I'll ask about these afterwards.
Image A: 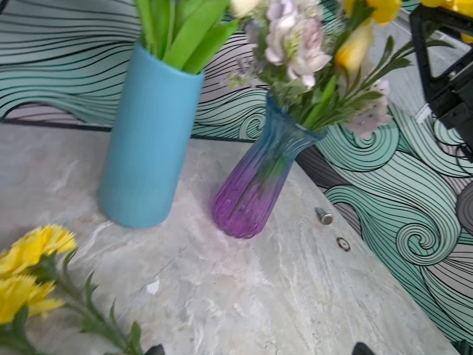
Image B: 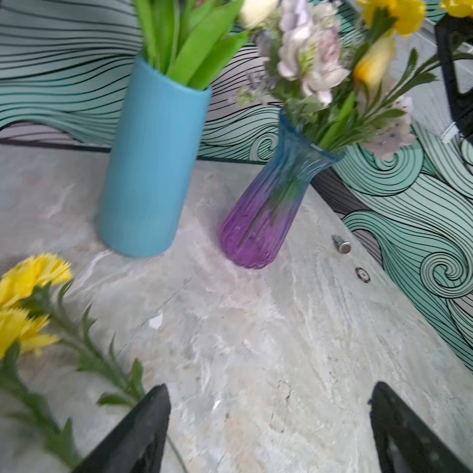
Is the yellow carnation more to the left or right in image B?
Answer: Left.
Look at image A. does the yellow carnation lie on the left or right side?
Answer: Left.
